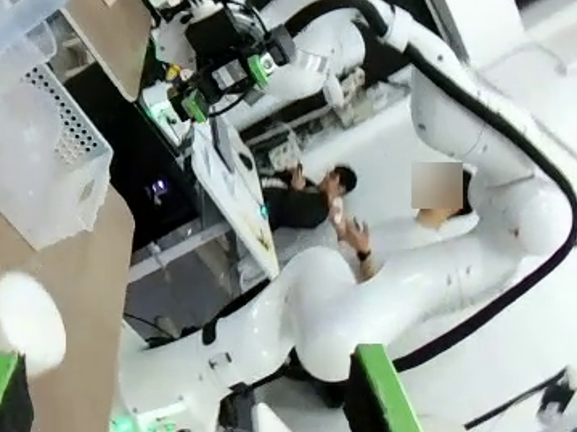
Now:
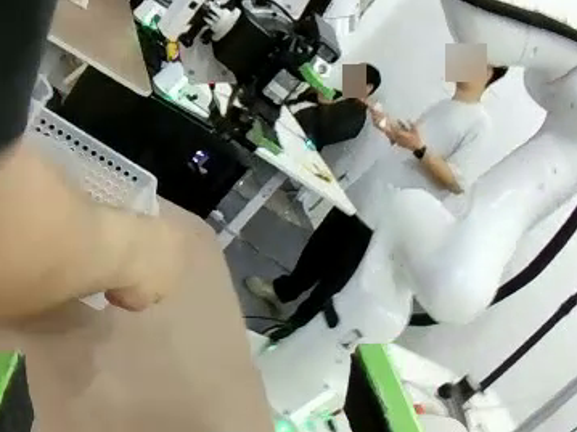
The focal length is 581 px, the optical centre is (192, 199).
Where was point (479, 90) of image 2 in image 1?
[441, 219]
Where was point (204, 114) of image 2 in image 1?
[176, 141]
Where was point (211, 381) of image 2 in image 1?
[68, 326]
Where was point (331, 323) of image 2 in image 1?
[207, 340]
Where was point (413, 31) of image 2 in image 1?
[404, 153]
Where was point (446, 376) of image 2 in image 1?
out of view
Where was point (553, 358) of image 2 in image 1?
out of view
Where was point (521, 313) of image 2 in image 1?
out of view
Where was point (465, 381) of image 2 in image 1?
out of view
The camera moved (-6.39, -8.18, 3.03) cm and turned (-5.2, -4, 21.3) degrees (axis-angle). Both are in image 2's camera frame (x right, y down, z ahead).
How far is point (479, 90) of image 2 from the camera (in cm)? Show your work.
Same point in image 1: (441, 219)
Lens distortion: too large to triangulate
Estimated depth ≈ 227.8 cm
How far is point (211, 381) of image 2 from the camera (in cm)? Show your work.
Same point in image 1: (68, 326)
Lens distortion: too large to triangulate
Estimated depth ≈ 60.9 cm
